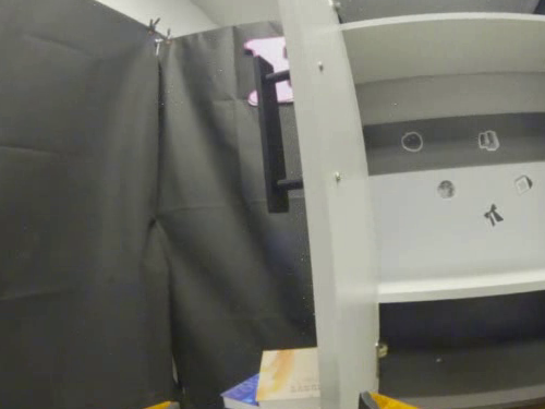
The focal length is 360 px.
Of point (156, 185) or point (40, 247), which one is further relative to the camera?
point (156, 185)

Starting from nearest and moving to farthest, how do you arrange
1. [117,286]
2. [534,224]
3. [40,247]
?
1. [534,224]
2. [40,247]
3. [117,286]

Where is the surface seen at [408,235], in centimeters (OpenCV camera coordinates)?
(28.1, 6.8, 67.9)

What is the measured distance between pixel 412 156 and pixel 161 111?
898mm

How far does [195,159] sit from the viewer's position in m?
1.13

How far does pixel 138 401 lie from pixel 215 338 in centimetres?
35.6

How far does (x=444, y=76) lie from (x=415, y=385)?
0.69 m

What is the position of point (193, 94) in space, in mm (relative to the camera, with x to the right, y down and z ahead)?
(-277, -449, 1164)

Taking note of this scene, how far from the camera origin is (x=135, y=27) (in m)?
1.21

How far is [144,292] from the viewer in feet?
3.27

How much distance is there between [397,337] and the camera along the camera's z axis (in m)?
0.63

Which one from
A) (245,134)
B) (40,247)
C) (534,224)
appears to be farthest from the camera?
(245,134)

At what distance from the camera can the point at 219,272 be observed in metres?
1.08

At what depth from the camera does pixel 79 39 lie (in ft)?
3.03

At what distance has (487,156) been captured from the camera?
2.035 feet

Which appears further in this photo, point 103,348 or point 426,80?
point 103,348

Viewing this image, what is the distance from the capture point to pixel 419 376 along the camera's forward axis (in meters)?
0.48

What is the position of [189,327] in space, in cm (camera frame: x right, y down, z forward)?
(-28.3, 47.3, 109.0)

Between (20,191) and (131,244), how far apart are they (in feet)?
1.30

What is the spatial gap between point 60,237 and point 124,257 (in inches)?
8.72

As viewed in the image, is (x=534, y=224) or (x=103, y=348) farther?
(x=103, y=348)

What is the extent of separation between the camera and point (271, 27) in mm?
1176

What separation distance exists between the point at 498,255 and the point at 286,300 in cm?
63.8
